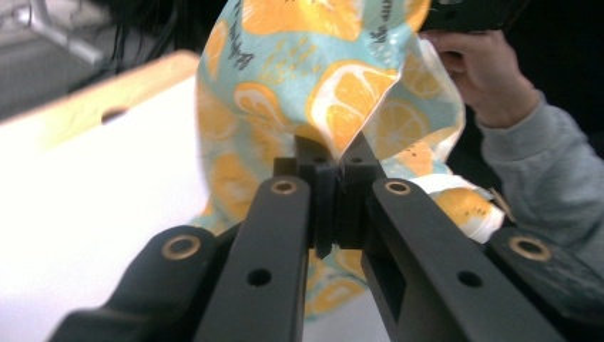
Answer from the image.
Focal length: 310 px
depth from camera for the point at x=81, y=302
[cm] About 29.0 centimetres
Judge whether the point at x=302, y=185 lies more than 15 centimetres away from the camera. No
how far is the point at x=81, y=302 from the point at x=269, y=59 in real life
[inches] About 12.4 inches
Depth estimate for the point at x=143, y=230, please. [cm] About 35.5 centimetres
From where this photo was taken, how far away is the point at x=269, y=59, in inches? About 4.1 inches
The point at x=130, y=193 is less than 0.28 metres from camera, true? No
